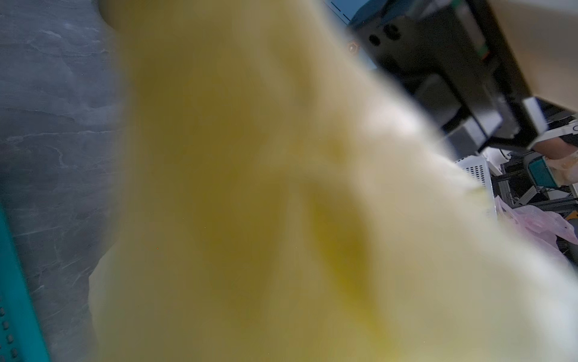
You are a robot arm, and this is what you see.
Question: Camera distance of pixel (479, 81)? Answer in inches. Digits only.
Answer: 3.3

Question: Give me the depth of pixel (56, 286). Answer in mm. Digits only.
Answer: 261

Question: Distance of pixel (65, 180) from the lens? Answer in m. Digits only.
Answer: 0.299

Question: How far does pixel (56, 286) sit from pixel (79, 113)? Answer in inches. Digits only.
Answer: 9.7

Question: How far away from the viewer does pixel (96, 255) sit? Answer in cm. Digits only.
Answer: 28.8

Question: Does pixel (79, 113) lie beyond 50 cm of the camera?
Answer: nope

